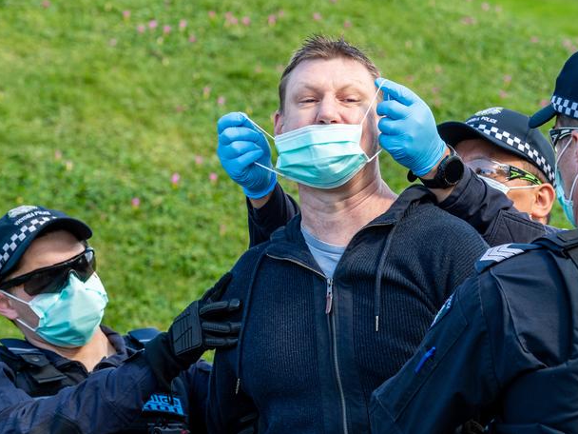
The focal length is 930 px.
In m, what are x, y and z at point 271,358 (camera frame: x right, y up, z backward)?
(-0.06, -0.49, -3.20)

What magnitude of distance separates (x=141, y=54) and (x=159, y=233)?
141 inches

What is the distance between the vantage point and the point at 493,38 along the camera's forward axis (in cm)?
1328

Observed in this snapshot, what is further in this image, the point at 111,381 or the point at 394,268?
the point at 111,381

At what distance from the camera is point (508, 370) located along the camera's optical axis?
7.70 ft

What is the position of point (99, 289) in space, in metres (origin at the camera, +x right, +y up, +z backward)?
(-0.96, -0.37, -4.66)

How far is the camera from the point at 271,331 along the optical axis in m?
3.24

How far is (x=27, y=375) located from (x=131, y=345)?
0.64 metres

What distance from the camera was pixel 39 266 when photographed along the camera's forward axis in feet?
14.7

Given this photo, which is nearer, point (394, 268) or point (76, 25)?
point (394, 268)

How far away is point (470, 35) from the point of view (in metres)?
13.1

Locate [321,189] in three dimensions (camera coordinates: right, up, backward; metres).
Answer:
(0.12, 0.10, -3.41)

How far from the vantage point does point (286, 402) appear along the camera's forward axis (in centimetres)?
318

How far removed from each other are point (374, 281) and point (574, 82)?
932 mm

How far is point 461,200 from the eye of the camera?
3.34 meters

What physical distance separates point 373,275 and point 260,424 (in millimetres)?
735

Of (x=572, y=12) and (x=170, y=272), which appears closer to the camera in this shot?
(x=170, y=272)

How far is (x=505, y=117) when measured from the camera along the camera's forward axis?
4.51m

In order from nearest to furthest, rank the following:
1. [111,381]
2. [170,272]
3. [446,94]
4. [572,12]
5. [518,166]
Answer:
1. [111,381]
2. [518,166]
3. [170,272]
4. [446,94]
5. [572,12]

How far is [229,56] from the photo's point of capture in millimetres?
11623

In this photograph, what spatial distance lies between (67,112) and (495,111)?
6.45 m

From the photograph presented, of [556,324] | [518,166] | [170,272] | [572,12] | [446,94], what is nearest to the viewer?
[556,324]

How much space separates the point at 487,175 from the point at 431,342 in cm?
205
